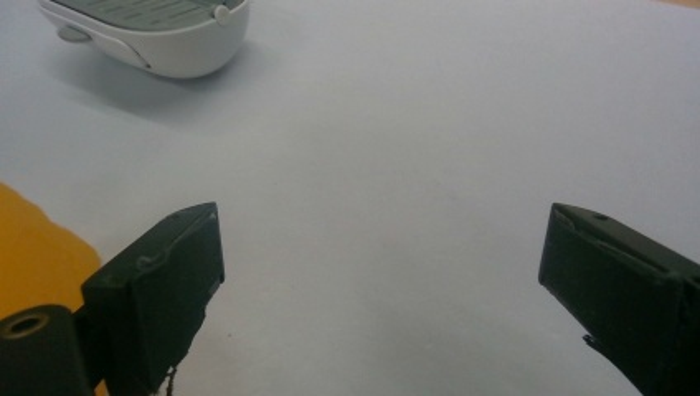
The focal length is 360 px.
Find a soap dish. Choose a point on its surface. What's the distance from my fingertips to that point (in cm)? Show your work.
Where the fingertips would meet: at (377, 218), depth: about 11.2 cm
Soap dish: at (156, 33), depth: about 19.0 cm
Forward = object depth - fingertip depth = 19.0 - 11.2 = 7.8 cm
Right of the fingertips: about -11.2 cm
Down from the fingertips: about -9.4 cm
Distance = sqrt(forward^2 + right^2 + down^2) = sqrt(7.8^2 + (-11.2)^2 + (-9.4)^2) = 16.6 cm
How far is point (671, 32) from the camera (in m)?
0.264
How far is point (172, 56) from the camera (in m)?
0.201
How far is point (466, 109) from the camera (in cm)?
22.3
